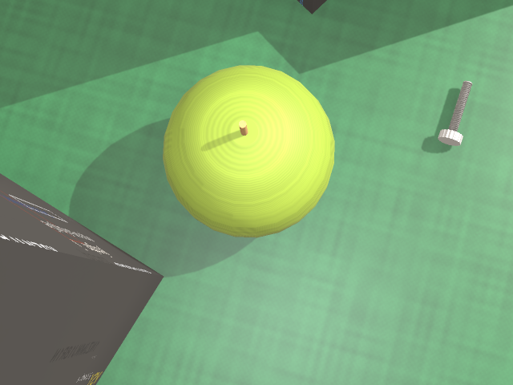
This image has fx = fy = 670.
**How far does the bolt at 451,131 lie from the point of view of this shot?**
10.8 inches.

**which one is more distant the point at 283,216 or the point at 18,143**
The point at 18,143.

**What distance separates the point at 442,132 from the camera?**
10.9 inches.

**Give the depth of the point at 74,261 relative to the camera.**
6.4 inches.

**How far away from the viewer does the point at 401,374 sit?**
10.6 inches.

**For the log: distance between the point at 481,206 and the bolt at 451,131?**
1.3 inches.

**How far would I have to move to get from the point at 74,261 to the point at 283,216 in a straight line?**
3.7 inches.

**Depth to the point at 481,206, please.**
11.0 inches.

